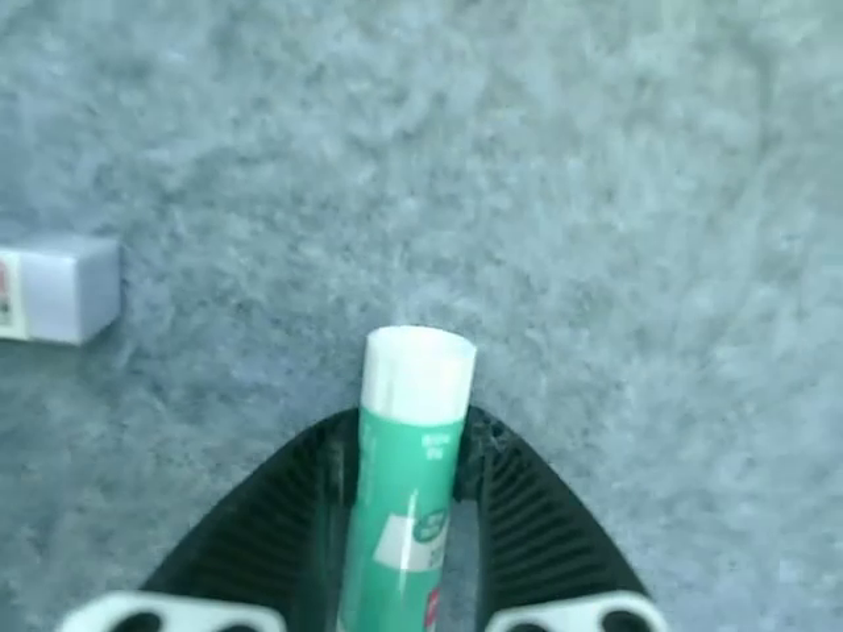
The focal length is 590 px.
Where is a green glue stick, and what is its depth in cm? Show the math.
Location: (410, 493)
Edge pixels: (359, 476), (452, 487)
Apparent span = sqrt((452 - 359)^2 + (487 - 476)^2) = 94 px
Physical span: about 1.7 cm
Distance from the camera = focal length * physical span / apparent span = 590 * 1.7 / 94 = 10.7 cm
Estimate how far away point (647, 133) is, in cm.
10.3
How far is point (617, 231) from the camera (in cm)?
10.8
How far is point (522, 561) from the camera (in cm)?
8.5
